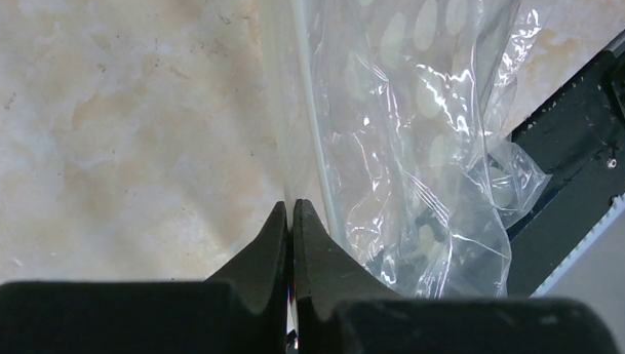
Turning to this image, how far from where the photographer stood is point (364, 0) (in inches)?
10.81

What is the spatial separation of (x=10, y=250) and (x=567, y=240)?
39.0 cm

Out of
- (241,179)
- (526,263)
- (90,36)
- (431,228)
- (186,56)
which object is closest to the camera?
(90,36)

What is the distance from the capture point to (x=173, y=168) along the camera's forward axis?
0.784ft

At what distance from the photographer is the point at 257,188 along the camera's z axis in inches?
10.25

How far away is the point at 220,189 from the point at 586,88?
303 mm

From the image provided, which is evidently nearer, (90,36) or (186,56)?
(90,36)

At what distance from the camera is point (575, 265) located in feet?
1.247

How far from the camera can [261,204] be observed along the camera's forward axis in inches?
10.35

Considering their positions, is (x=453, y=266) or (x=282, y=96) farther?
(x=453, y=266)

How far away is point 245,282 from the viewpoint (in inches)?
3.23

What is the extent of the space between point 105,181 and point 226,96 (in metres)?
0.078

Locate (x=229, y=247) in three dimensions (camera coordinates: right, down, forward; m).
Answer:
(-0.049, 0.041, 0.260)

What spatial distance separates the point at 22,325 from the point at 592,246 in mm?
440

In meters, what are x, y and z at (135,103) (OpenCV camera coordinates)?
(-0.092, -0.039, 0.225)

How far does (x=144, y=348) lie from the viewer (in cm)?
3.2

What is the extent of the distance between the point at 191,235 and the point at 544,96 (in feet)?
0.919

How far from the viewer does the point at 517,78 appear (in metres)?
0.331

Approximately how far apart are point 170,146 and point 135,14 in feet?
0.229

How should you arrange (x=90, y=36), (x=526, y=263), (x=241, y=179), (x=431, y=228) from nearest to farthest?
(x=90, y=36) → (x=241, y=179) → (x=431, y=228) → (x=526, y=263)

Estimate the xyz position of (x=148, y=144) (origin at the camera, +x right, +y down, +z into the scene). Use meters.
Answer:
(-0.087, -0.018, 0.231)

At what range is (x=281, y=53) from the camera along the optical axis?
25.9 cm

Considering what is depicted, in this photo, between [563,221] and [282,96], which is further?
[563,221]
